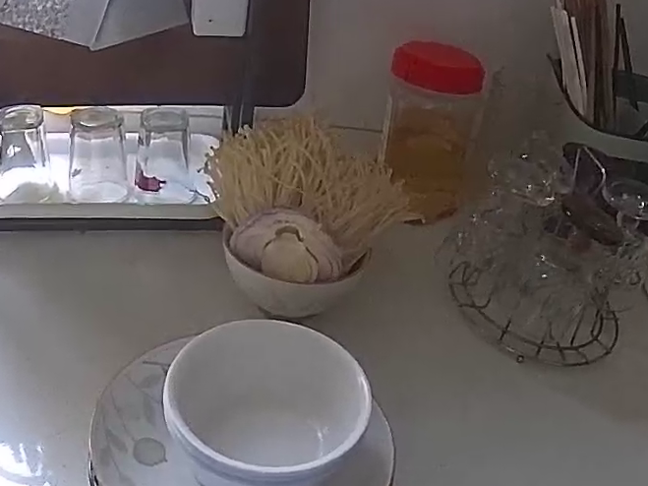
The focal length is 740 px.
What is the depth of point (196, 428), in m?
0.462
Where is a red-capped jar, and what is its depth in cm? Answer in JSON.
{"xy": [437, 83], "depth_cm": 65.9}
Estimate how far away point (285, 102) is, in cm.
68.4
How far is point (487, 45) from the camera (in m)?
0.713
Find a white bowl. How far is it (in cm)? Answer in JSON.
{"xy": [266, 407], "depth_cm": 49.2}
